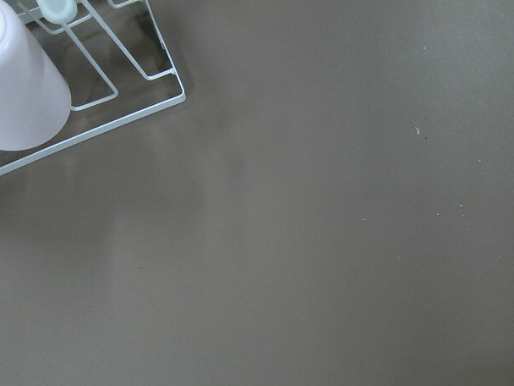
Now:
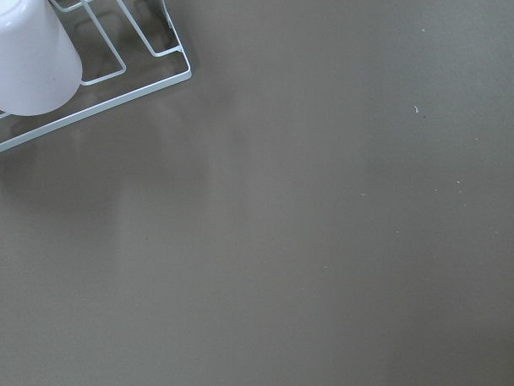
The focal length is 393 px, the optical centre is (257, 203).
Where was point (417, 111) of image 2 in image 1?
[418, 132]
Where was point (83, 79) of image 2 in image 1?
[73, 104]
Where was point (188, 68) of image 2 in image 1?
[181, 92]
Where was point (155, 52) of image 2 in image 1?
[148, 75]
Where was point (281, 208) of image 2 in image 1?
[279, 235]
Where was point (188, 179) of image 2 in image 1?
[183, 205]
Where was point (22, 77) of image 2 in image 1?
[6, 115]
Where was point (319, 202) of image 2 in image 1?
[318, 228]
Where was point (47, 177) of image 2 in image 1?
[38, 205]
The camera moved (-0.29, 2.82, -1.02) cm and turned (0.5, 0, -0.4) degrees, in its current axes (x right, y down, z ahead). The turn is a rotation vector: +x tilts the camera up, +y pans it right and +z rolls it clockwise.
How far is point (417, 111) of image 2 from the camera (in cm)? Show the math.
Match in image 1: (418, 132)
Lens distortion: small
With the camera's turn undone = (418, 132) rotated by (-0.5, 0, 0.4) degrees = (418, 137)
Shift in y = 137 - 111 = 26 px
Pixels from centre = 137 - 203 = -66 px
Depth = (focal length · move down - pixels from centre · move ahead) / shift = (393 · 2.82 - (-66) · (-1.02)) / 26 = (1108.26 - 67.32) / 26 = 1040.94 / 26 = 40.0 cm
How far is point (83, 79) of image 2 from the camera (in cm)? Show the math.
Match in image 1: (73, 104)
Lens distortion: small
With the camera's turn undone = (73, 104) rotated by (-0.5, 0, 0.4) degrees = (74, 106)
Shift in y = 106 - 79 = 27 px
Pixels from centre = 106 - 203 = -97 px
Depth = (focal length · move down - pixels from centre · move ahead) / shift = (393 · 2.82 - (-97) · (-1.02)) / 27 = (1108.26 - 98.94) / 27 = 1009.32 / 27 = 37.4 cm
